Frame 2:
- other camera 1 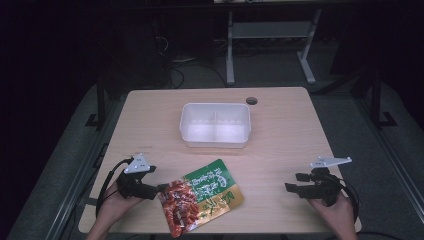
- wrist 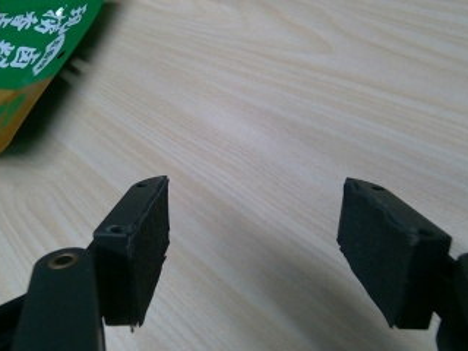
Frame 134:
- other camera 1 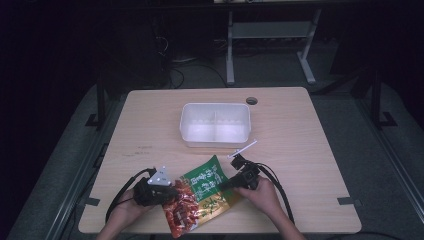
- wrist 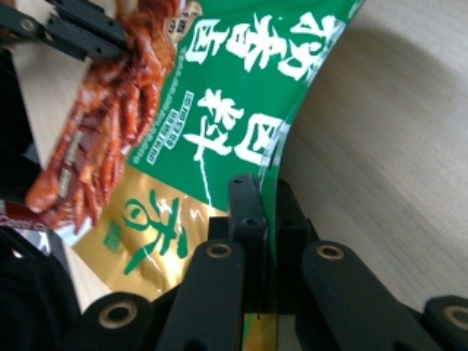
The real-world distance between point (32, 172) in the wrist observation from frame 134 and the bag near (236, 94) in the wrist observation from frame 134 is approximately 38.7 cm.
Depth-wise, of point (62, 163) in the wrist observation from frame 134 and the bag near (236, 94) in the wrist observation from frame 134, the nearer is the bag near (236, 94) in the wrist observation from frame 134.
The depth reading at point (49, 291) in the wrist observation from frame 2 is 5.6 cm.
